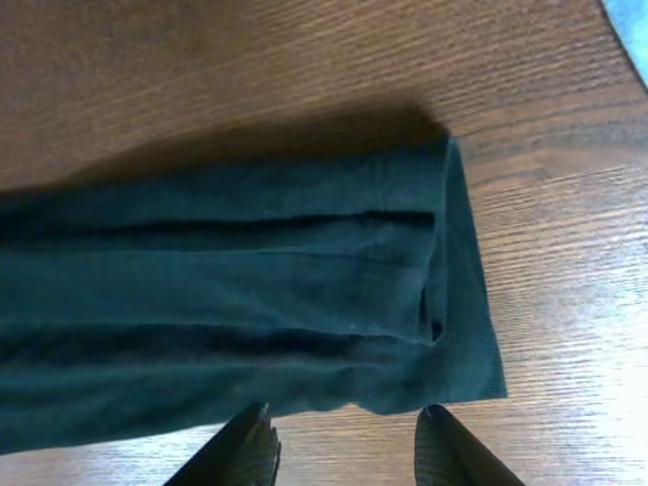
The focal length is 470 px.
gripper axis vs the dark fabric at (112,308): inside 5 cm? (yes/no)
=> No
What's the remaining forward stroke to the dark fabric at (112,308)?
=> 4.3 in.
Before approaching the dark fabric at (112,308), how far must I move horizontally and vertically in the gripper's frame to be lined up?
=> 4.2 in left, 1.5 in down.
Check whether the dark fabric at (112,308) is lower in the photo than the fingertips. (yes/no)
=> No.
